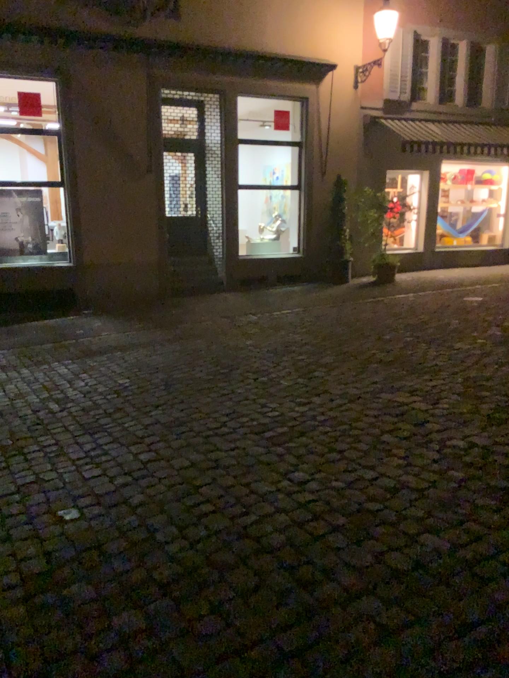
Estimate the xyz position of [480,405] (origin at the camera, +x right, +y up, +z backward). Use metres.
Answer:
(1.75, -0.57, -4.35)

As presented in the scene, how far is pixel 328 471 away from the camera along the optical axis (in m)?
3.39

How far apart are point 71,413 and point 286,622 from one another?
3.10 meters

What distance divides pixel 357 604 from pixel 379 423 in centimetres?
202

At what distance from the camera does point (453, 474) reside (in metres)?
3.24

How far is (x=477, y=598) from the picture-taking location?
86.0 inches

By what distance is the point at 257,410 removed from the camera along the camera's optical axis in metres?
4.55

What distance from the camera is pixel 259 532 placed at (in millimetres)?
2760

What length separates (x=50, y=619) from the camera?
2244mm

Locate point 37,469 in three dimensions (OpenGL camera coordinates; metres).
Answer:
(-1.41, -0.89, -3.65)

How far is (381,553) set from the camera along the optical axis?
253cm

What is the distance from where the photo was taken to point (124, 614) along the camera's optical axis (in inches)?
88.3

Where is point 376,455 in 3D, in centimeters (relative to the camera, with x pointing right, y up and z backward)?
(78, -79, -357)

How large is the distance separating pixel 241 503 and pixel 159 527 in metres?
0.46

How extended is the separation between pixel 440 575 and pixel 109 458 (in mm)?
2257

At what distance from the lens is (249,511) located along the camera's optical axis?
297cm

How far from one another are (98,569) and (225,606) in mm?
676
